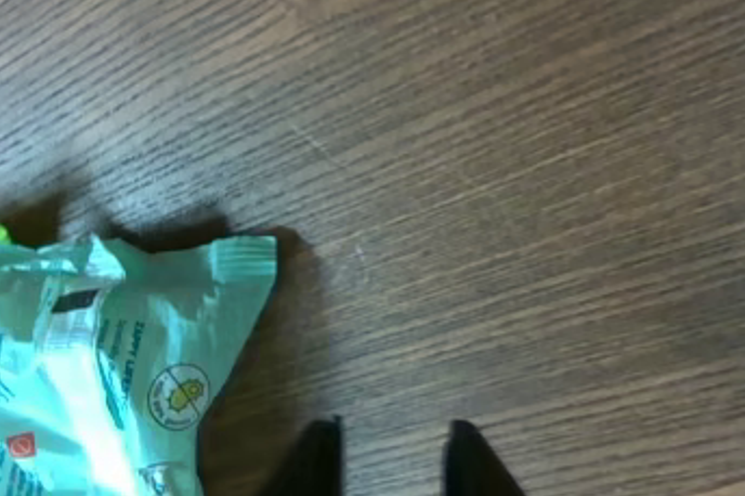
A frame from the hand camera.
gripper has to go right for the pale blue-green packet @ x=83, y=334?
Answer:
no
What's the depth to the pale blue-green packet @ x=83, y=334 (centimeters)?
Answer:
14.7 centimeters
